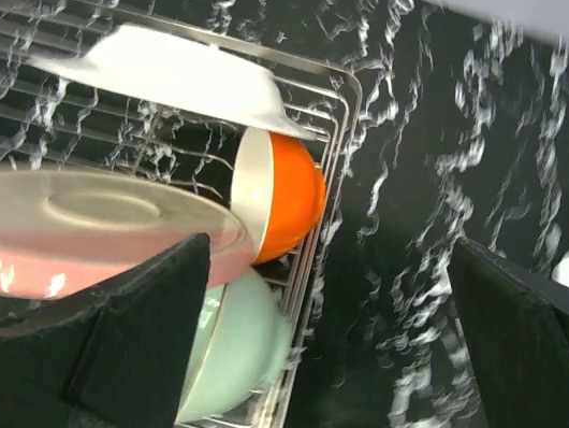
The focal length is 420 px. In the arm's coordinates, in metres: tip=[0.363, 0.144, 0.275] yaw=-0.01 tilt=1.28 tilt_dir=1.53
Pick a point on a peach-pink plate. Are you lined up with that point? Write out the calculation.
Peach-pink plate: at (62, 230)
Going straight down, the gripper lands at: (301, 324)
Offset right in the picture ≈ -0.138 m
Offset up in the picture ≈ 0.031 m
Picture right, in the arm's axes = (cos(yaw), sin(yaw)) = (cos(-0.01), sin(-0.01)) = (1.000, -0.010)
Picture up, in the arm's axes = (-sin(yaw), cos(yaw)) = (0.010, 1.000)
Move = offset right × picture right + offset up × picture up = -0.138 × (1.000, -0.010) + 0.031 × (0.010, 1.000) = (-0.138, 0.032) m
Goal = tip + move = (0.363, 0.144) + (-0.138, 0.032) = (0.225, 0.176) m
Distance to move = √((-0.138)² + 0.032²) = 0.142 m
Lined up (within 0.02 m)? 0.142 ≥ 0.02, so no
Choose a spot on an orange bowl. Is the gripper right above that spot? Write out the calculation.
Orange bowl: at (277, 184)
Going straight down, the gripper lands at: (301, 324)
Offset right in the picture ≈ -0.024 m
Offset up in the picture ≈ 0.078 m
Picture right, in the arm's axes = (cos(yaw), sin(yaw)) = (cos(-0.01), sin(-0.01)) = (1.000, -0.010)
Picture up, in the arm's axes = (-sin(yaw), cos(yaw)) = (0.010, 1.000)
Move = offset right × picture right + offset up × picture up = -0.024 × (1.000, -0.010) + 0.078 × (0.010, 1.000) = (-0.023, 0.078) m
Goal = tip + move = (0.363, 0.144) + (-0.023, 0.078) = (0.340, 0.222) m
Distance to move = √((-0.023)² + 0.078²) = 0.081 m
Lined up (within 0.02 m)? 0.081 ≥ 0.02, so no
